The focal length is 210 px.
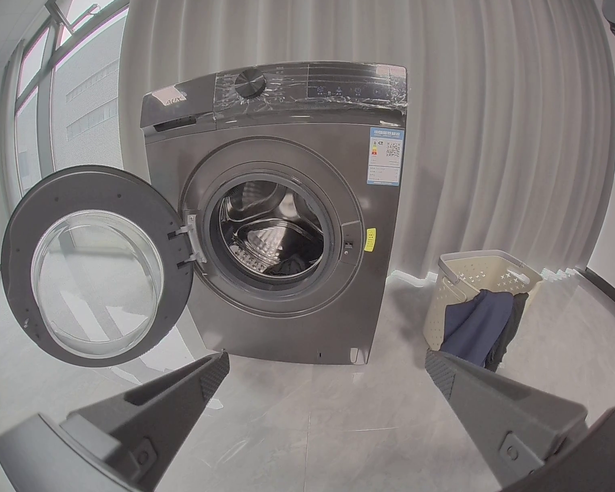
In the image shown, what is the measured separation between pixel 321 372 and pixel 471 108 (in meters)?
1.32

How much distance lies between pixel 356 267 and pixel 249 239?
0.50 meters

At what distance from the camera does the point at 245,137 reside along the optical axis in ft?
1.26

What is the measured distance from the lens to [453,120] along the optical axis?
0.71 meters

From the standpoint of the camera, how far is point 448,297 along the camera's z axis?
57.0cm

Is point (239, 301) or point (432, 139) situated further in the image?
point (432, 139)

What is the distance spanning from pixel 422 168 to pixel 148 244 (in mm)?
1110

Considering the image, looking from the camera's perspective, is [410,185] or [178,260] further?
[410,185]

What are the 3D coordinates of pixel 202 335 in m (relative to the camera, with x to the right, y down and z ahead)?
(-0.377, 0.316, 0.669)

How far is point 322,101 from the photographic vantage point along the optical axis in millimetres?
331

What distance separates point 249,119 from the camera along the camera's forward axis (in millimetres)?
366

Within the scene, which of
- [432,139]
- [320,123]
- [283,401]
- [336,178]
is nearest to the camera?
[320,123]

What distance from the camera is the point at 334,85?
1.050ft

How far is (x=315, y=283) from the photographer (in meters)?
0.52

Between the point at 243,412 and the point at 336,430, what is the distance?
0.918ft

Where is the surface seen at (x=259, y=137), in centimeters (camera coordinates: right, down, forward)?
(-9.7, -21.5, 38.2)

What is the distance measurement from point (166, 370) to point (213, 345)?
0.21 meters

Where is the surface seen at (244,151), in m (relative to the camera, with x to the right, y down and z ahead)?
(-0.133, -0.195, 0.404)

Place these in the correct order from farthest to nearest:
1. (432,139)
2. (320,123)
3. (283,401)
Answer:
(432,139), (283,401), (320,123)

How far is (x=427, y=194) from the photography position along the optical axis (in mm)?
927

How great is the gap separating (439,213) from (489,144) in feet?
1.50

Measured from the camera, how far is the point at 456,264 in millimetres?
661
